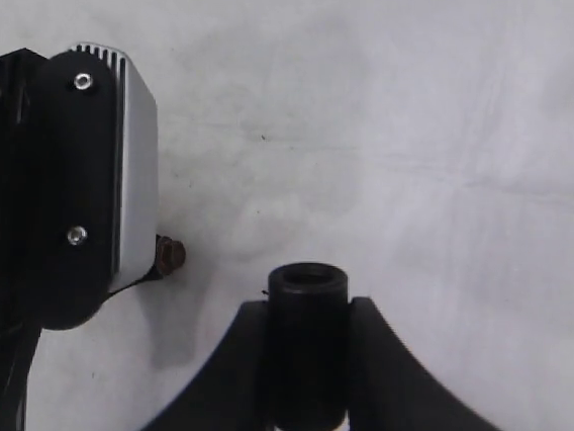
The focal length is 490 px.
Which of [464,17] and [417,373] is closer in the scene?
[417,373]

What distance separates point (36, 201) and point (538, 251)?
21.7 cm

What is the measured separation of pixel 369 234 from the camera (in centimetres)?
25.7

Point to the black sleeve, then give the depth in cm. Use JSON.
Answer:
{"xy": [307, 359], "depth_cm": 10.5}

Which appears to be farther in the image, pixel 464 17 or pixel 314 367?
pixel 464 17

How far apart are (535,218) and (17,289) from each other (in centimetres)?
22.1

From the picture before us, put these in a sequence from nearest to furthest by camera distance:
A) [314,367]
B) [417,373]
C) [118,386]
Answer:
[417,373], [314,367], [118,386]

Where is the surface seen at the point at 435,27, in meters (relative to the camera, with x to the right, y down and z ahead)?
(0.080, -0.102, 0.263)

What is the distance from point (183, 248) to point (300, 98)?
0.104m

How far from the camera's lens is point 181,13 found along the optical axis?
29.3cm

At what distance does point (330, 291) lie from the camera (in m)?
0.103

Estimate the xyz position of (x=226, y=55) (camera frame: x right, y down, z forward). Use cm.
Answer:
(-3.5, -9.3, 28.5)

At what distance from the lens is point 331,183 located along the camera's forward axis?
0.867 ft

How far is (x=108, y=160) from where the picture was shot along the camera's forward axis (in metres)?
0.130

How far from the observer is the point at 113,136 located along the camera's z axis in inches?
5.14

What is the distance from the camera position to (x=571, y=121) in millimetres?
244

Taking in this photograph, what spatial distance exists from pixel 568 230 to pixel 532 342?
57mm

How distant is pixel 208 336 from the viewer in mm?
268
